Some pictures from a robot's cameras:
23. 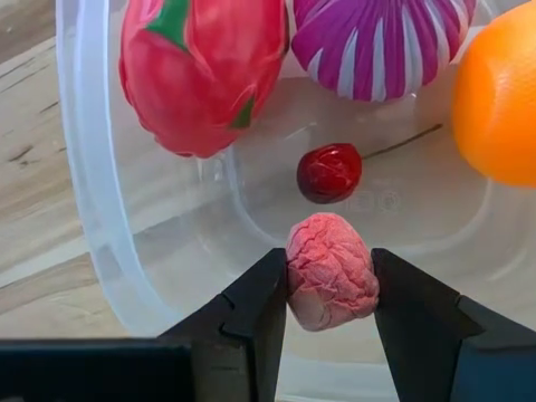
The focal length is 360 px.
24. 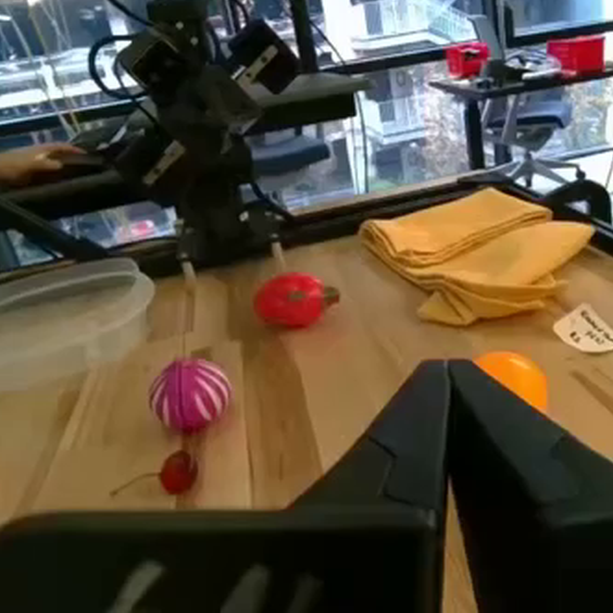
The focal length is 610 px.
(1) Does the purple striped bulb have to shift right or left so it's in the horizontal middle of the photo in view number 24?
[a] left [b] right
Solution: b
